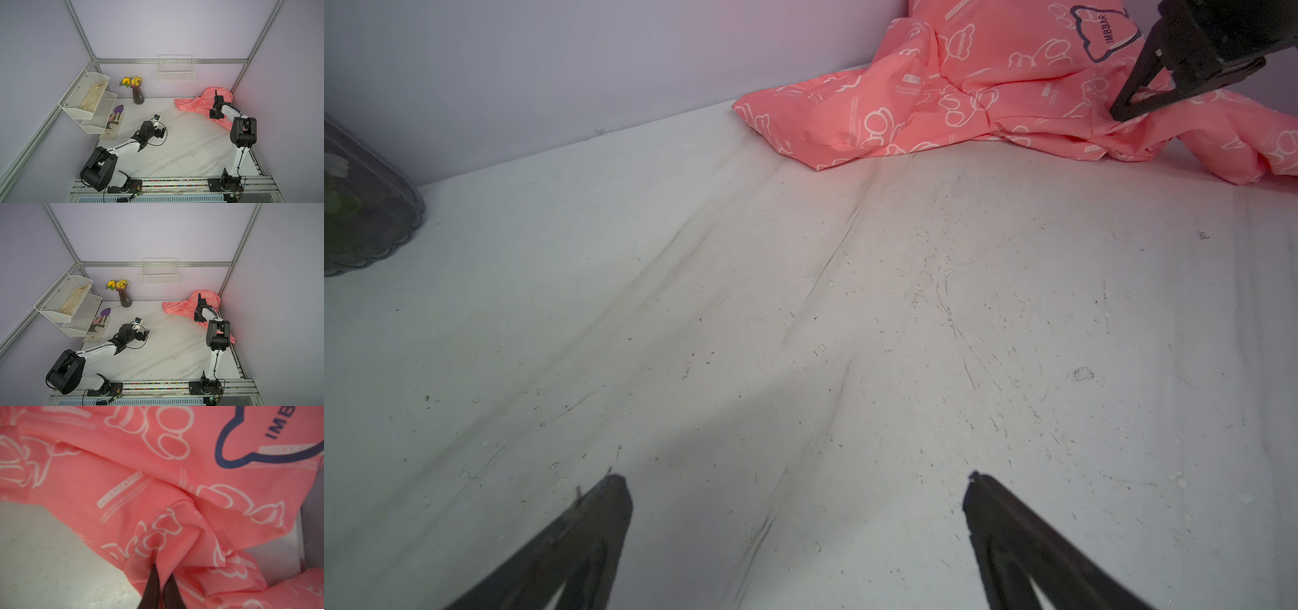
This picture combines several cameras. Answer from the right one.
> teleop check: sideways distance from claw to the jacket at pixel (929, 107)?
right 14.7 centimeters
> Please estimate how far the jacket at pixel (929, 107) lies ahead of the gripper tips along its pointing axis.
39.5 centimeters
